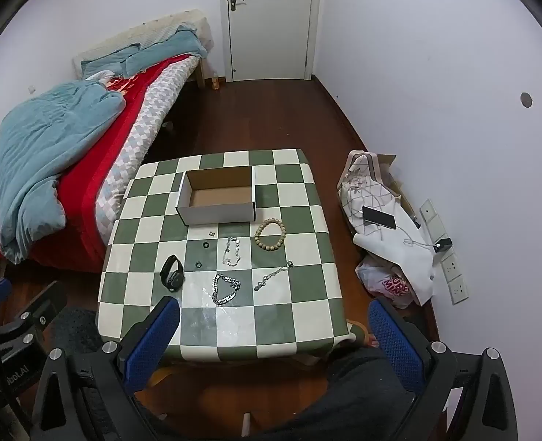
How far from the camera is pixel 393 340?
0.245 ft

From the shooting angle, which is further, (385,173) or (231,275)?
(385,173)

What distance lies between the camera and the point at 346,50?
4.197 feet

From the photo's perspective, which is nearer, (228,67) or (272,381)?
(272,381)

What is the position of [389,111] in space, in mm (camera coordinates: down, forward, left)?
(-594, 991, -627)

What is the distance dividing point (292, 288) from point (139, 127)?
0.906 meters

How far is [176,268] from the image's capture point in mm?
471

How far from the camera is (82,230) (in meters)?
0.547

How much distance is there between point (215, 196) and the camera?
0.587 meters

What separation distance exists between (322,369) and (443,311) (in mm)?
550

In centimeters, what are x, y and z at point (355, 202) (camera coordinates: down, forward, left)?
(-8.0, 89.4, -35.1)

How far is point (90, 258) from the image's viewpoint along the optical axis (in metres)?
0.615

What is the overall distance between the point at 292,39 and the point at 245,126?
1.248 m

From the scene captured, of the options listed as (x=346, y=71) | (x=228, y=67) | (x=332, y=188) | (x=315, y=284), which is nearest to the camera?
(x=315, y=284)

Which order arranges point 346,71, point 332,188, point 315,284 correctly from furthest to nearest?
point 346,71, point 332,188, point 315,284

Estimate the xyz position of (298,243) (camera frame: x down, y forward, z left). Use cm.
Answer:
(5.2, 51.3, -6.3)

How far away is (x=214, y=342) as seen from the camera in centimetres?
38.2

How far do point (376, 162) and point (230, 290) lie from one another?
842 millimetres

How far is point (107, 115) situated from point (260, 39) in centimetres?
179.3

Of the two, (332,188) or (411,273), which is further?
(332,188)

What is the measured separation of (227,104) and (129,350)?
2.057 m

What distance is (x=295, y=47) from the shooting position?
72.58 inches

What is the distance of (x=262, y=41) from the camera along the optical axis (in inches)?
69.58
